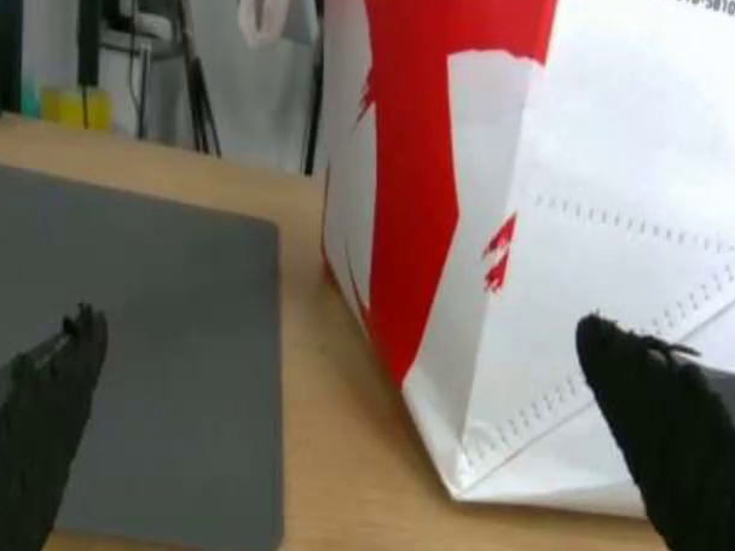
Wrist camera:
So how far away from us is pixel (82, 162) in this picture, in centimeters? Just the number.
56.2

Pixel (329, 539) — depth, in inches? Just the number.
8.0

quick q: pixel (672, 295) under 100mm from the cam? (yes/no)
no

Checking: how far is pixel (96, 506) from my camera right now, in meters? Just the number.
0.189

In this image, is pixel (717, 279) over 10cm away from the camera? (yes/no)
yes

